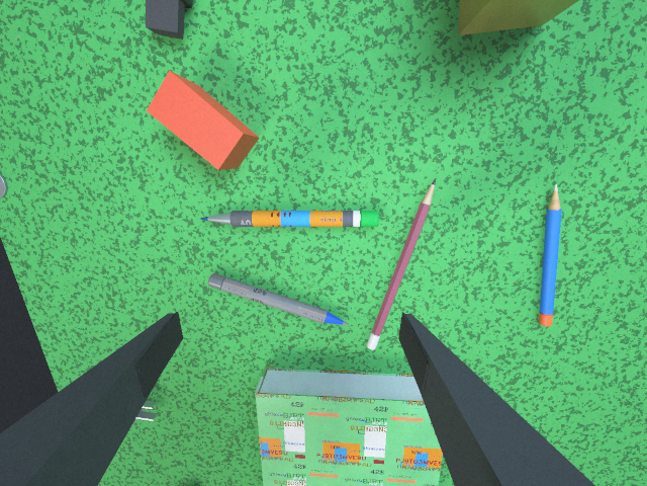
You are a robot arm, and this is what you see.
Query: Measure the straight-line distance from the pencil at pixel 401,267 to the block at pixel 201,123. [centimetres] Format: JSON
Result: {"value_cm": 15.3}
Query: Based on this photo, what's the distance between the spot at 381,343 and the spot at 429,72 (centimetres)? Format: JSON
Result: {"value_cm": 18.9}
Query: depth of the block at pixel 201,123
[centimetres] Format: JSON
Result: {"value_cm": 15.9}
